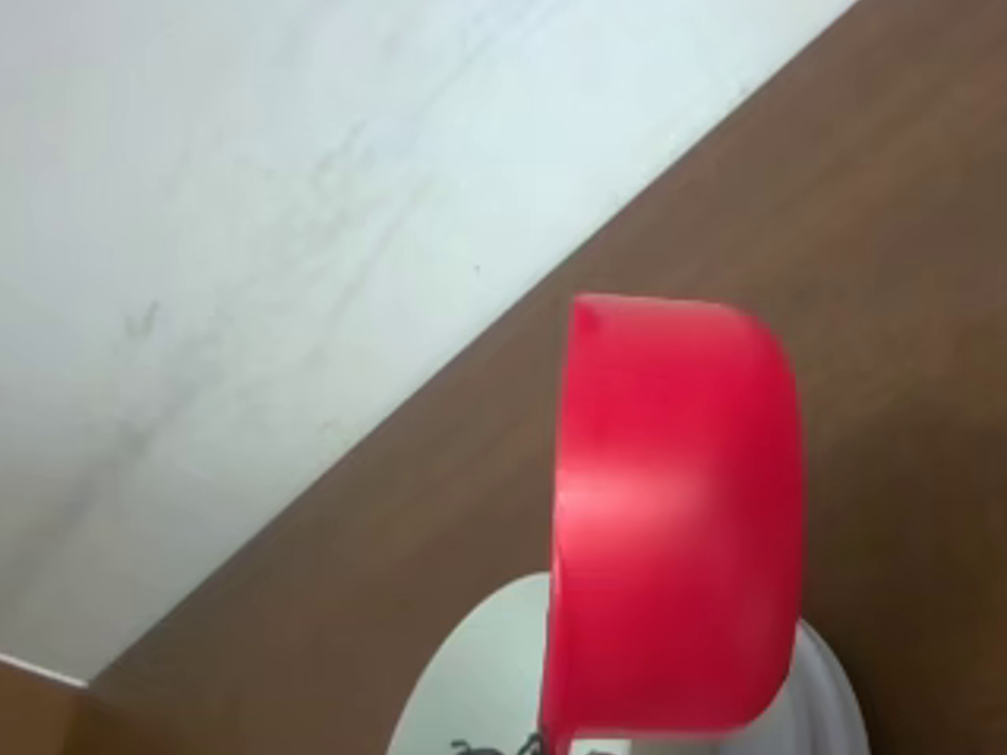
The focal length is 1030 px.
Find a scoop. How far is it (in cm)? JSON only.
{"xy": [677, 434], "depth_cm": 9.5}
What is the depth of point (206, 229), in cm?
63.1
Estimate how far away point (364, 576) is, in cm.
64.2
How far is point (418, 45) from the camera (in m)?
0.54
